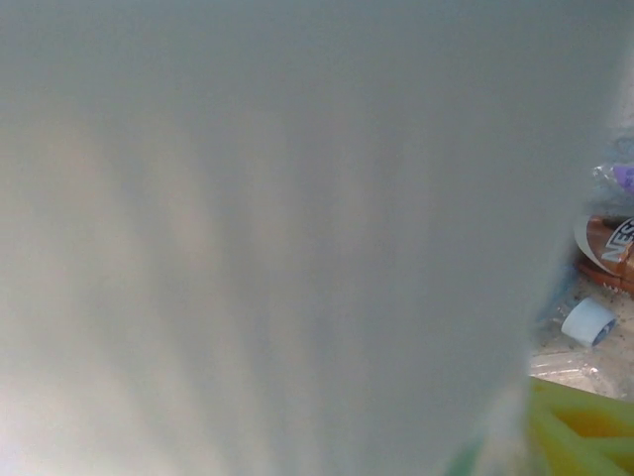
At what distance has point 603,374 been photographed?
0.283 meters

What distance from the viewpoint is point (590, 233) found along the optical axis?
0.279 meters

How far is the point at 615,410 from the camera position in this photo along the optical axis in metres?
0.068

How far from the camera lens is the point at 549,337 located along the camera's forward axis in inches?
12.13

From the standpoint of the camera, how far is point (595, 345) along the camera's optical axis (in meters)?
0.293

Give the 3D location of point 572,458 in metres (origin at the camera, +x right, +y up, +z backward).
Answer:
(0.037, -0.032, -0.056)

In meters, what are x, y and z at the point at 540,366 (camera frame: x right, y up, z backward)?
(0.178, -0.100, -0.308)

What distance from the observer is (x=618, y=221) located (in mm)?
268

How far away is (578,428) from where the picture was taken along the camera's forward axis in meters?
0.070

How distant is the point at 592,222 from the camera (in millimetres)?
283

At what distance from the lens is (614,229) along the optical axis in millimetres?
266
